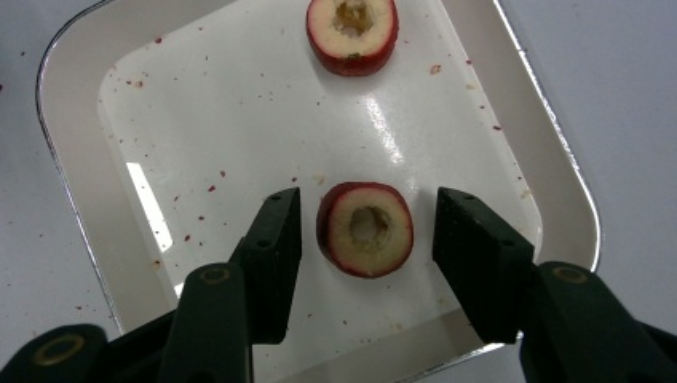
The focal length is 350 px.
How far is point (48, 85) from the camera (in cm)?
11.7
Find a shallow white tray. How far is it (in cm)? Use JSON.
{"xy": [198, 115], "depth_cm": 12.7}
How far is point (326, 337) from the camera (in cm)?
12.0
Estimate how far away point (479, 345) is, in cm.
10.2
